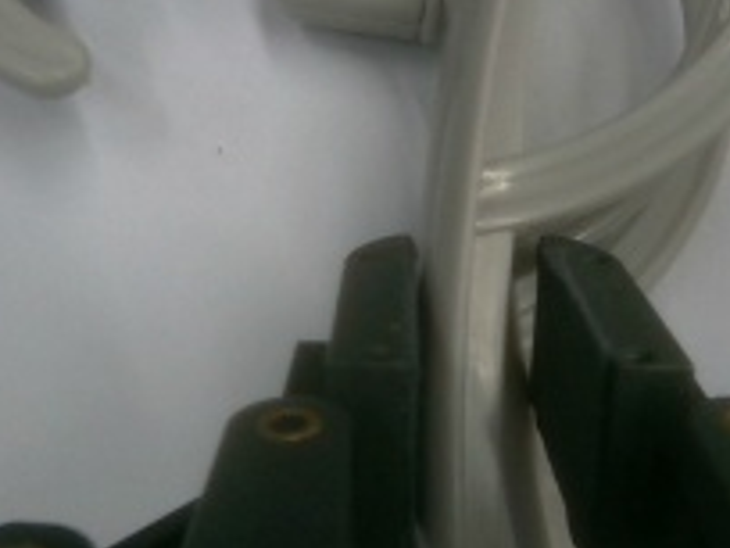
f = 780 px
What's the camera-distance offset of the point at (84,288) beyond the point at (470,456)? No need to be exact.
around 4 cm

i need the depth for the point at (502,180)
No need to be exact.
around 9 cm

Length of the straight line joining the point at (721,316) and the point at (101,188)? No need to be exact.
around 11 cm

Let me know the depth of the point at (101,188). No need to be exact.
around 13 cm

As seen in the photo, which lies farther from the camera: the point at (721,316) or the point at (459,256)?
the point at (721,316)

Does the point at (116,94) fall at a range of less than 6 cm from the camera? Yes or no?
no

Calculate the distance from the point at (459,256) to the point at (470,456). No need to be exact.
around 2 cm

